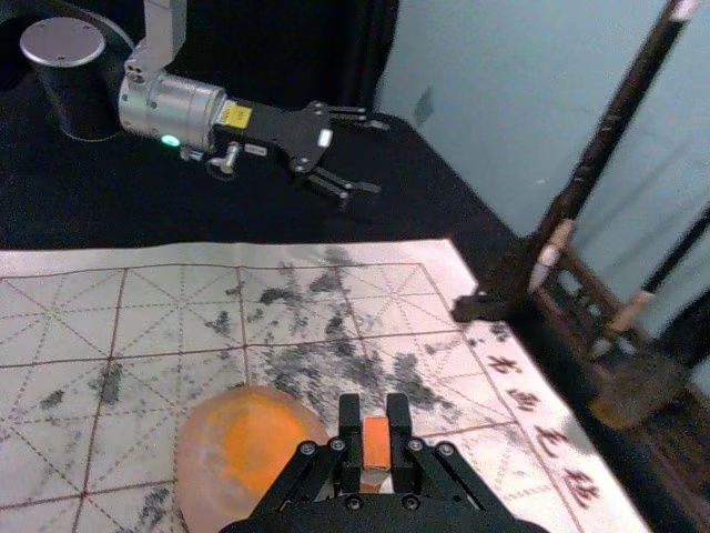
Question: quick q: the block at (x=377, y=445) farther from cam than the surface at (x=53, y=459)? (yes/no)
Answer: No

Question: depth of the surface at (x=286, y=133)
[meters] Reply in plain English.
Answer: In camera coordinates, the surface at (x=286, y=133) has a depth of 0.370 meters.

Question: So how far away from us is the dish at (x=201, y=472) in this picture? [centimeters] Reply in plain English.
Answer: From the lens, the dish at (x=201, y=472) is about 26.2 centimeters away.

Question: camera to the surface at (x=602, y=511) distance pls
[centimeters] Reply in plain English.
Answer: From the lens, the surface at (x=602, y=511) is about 29.2 centimeters away.

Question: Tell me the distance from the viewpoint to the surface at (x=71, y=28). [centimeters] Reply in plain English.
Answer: In this image, the depth of the surface at (x=71, y=28) is roughly 33.0 centimeters.

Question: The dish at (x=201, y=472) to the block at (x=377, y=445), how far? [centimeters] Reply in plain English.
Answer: Taking depth into account, the dish at (x=201, y=472) and the block at (x=377, y=445) are 16.8 centimeters apart.

